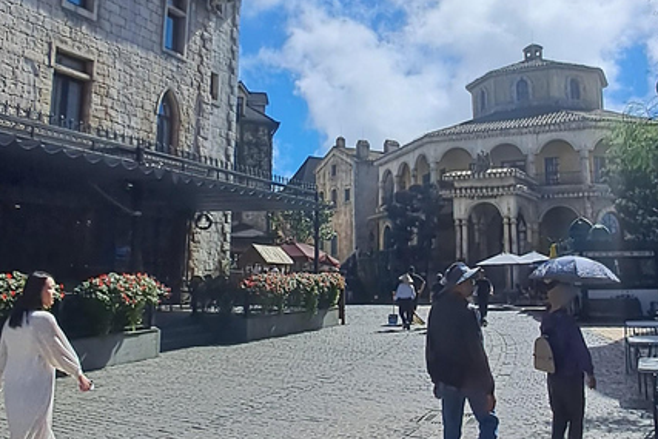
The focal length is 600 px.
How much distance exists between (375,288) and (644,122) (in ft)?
85.0

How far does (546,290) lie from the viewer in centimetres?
568

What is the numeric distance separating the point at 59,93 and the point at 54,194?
3280 millimetres

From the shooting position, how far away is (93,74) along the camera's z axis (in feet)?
57.1

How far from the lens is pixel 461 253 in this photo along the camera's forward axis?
1439 inches

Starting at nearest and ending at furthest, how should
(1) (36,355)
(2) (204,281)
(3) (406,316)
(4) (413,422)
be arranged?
(1) (36,355) → (4) (413,422) → (2) (204,281) → (3) (406,316)

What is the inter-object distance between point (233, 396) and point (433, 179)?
37321 millimetres

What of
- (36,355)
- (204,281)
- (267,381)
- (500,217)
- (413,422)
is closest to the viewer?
(36,355)

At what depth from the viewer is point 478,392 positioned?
4573mm

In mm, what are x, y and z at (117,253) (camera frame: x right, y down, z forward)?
(-5855, 935, 17175)

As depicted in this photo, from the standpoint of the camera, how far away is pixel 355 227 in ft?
172

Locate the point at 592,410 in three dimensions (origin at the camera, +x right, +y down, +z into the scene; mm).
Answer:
(3385, 2445, 7630)

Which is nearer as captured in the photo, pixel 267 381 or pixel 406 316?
pixel 267 381

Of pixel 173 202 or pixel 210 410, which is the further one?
pixel 173 202

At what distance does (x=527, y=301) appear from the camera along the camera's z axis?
30049 millimetres

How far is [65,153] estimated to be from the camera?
1089 cm

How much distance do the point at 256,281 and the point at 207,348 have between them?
2.22 meters

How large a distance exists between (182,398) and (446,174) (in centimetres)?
3471

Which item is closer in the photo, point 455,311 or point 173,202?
point 455,311

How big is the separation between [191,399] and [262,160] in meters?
30.6

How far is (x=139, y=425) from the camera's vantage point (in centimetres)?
686

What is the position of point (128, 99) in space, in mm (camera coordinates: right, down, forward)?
(-6057, -3666, 18601)

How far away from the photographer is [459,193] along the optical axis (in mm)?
36591
